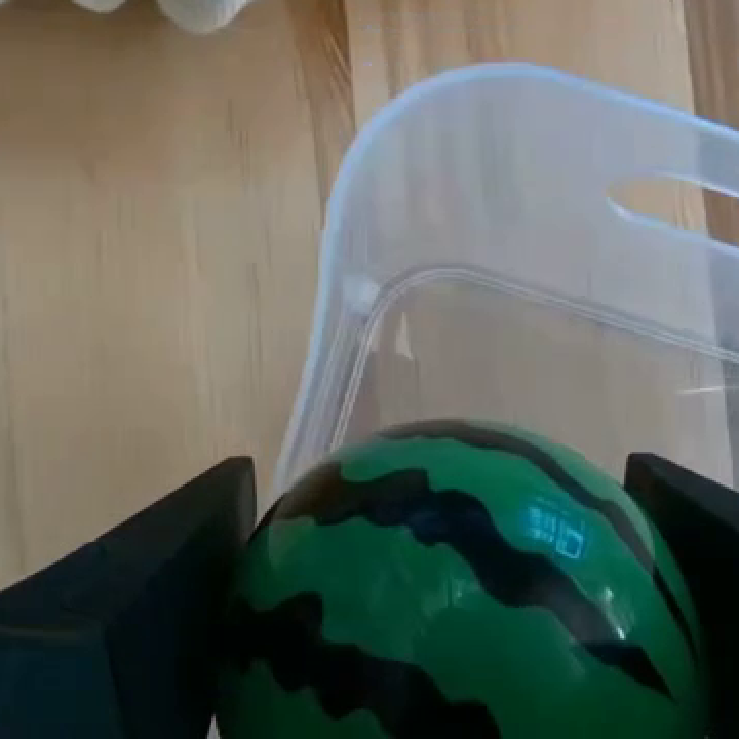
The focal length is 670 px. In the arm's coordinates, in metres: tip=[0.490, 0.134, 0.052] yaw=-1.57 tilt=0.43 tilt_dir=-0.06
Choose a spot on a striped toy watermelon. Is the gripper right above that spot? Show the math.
Striped toy watermelon: at (460, 604)
Spot straight below the gripper: (448, 487)
Gap right in the image: about -0.005 m
Gap up in the image: about -0.007 m
Image right, in the arm's axes = (cos(yaw), sin(yaw)) = (cos(-1.57), sin(-1.57)) = (0.001, -1.000)
Image up, in the arm's axes = (-sin(yaw), cos(yaw)) = (1.000, 0.001)
Move = gap right * image right + gap up * image up = -0.005 * (0.001, -1.000) + (-0.007) * (1.000, 0.001) = (-0.007, 0.005) m
New position = tip + move = (0.490, 0.134) + (-0.007, 0.005) = (0.483, 0.139) m
Length of the move = sqrt((-0.007)^2 + 0.005^2) = 0.009 m
Lined up (within 0.02 m)? 0.009 < 0.02, so yes
